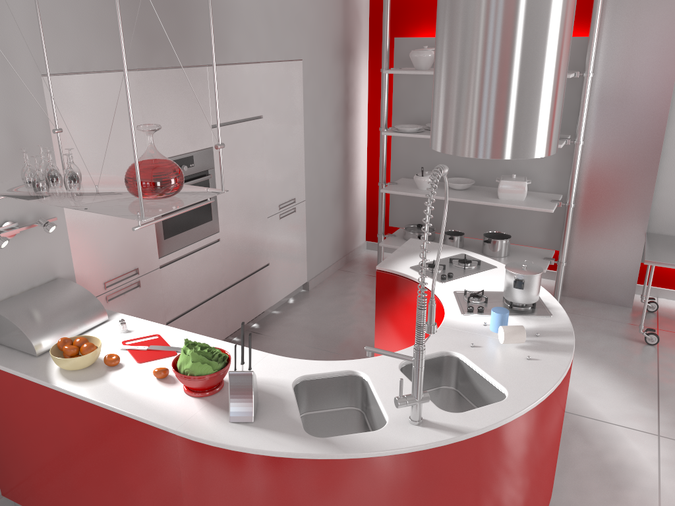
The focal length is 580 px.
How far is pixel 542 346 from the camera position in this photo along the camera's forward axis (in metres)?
2.64

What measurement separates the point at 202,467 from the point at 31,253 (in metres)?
1.44

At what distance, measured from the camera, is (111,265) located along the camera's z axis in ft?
10.7

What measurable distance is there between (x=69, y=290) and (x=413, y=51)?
335 centimetres

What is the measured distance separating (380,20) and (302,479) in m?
4.76

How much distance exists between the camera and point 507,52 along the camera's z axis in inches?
102

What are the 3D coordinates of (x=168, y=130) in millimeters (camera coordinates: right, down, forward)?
(-1010, -734, 3492)

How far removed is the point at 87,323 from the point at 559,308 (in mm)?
2350

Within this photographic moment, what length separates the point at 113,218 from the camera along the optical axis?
322cm

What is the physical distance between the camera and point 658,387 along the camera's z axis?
3.90 metres

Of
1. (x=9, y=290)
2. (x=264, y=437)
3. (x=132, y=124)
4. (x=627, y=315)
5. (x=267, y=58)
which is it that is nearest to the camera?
(x=132, y=124)

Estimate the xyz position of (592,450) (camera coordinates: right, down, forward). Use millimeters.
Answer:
(1437, 1117, 3297)

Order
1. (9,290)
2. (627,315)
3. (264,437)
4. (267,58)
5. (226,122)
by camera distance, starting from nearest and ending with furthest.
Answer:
(264,437)
(9,290)
(226,122)
(267,58)
(627,315)

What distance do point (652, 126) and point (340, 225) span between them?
9.30 feet

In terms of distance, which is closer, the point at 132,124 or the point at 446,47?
the point at 132,124

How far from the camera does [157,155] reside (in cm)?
213

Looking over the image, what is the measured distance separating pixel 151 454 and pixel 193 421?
233 millimetres

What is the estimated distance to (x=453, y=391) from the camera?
2.63m

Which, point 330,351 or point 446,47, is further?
point 330,351

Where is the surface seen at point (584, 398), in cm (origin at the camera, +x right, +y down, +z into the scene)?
(159, 94, 377)

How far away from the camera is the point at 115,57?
10.1ft

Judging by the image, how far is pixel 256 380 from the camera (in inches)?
86.5

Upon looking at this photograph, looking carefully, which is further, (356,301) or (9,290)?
(356,301)
